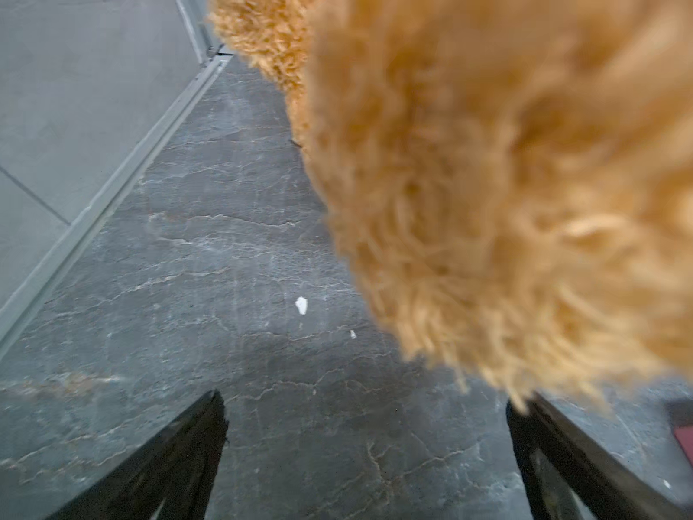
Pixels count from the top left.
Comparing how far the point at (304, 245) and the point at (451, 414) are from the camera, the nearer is the point at (451, 414).
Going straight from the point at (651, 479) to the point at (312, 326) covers 17 cm.
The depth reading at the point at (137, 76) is 31 cm.
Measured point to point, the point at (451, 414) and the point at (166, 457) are 12 cm apart.
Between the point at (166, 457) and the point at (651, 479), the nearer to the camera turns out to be the point at (166, 457).
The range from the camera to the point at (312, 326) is 17 cm.
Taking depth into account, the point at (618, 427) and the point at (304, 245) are 19 cm apart.
